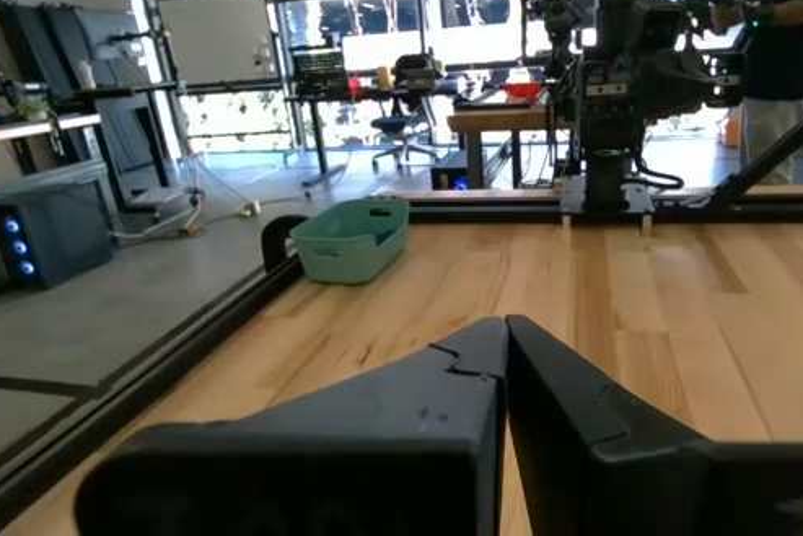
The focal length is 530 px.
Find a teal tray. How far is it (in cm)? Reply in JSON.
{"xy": [337, 261], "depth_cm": 58.8}
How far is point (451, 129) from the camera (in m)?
2.094
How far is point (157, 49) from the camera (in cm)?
411.6
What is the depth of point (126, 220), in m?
3.923
